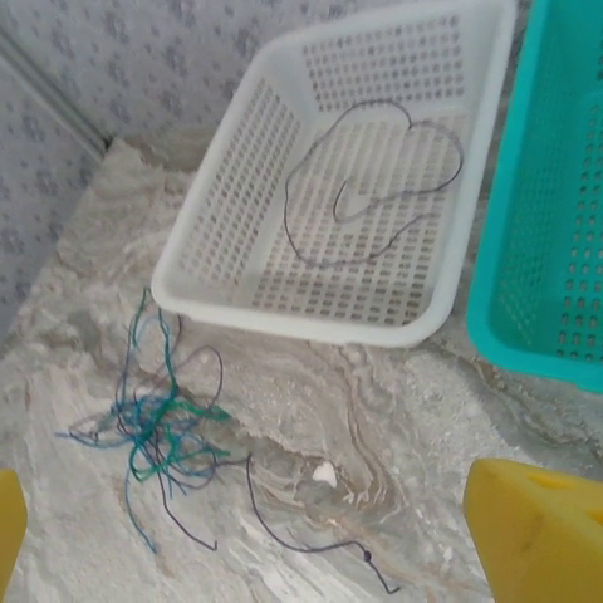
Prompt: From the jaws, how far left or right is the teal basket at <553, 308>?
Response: right: 0.244 metres

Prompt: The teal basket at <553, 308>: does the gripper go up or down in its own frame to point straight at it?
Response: down

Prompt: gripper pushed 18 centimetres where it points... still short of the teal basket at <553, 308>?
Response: yes

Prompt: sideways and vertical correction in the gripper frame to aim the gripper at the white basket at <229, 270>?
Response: left: 0.008 metres and down: 0.117 metres

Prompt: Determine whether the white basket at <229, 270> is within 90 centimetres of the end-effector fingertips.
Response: yes

